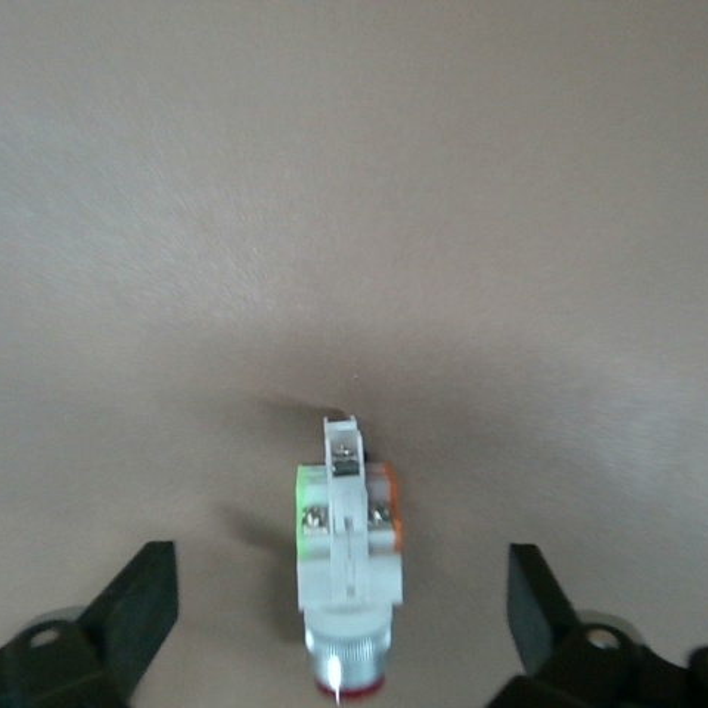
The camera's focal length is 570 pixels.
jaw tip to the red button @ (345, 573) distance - 5 mm
